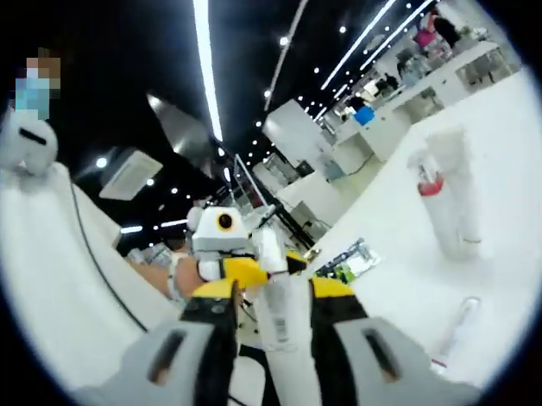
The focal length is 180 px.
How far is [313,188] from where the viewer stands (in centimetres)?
208.9

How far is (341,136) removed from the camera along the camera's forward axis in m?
3.17

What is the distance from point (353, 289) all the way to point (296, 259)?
219 millimetres

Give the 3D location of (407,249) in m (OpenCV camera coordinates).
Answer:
(0.255, 0.089, 0.260)

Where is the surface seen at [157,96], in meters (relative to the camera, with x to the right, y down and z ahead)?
(-0.428, -0.394, 0.491)

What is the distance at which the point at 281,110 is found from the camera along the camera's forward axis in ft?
13.93

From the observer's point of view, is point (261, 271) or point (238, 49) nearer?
point (261, 271)

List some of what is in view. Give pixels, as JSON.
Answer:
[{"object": "small clear tube", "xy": [458, 327]}]

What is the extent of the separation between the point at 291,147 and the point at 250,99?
1.60 m

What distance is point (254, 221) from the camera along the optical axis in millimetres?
704

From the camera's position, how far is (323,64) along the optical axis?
3542 millimetres

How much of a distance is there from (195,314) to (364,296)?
0.30 m

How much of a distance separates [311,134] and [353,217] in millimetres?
4173

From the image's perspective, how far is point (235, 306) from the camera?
0.274ft

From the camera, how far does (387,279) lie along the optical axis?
0.818 feet

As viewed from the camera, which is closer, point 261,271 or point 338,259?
point 261,271

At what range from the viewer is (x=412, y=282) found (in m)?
0.20

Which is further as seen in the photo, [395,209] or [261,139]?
[261,139]
